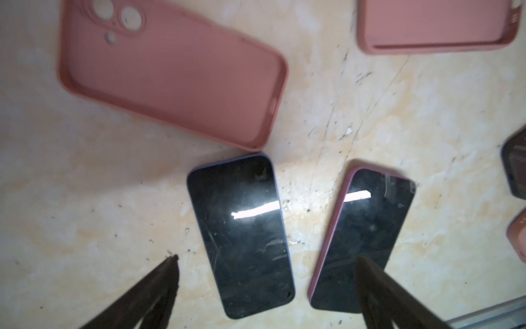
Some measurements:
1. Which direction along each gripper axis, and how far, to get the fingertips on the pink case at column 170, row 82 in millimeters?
72 left, 75 up and 92 forward
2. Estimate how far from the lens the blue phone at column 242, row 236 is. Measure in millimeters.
169
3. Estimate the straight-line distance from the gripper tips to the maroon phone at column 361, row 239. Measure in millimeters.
133
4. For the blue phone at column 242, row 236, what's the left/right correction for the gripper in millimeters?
21 left
